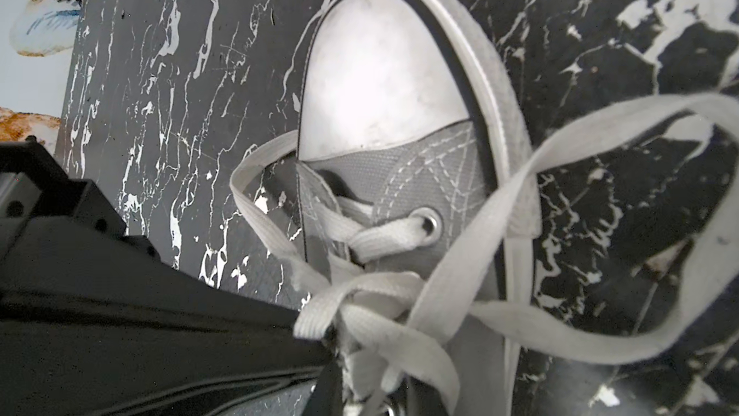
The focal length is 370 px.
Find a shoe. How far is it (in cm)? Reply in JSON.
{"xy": [417, 163], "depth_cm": 10.1}
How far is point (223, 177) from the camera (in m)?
0.234
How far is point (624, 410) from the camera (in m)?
0.075
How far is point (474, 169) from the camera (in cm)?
9.6
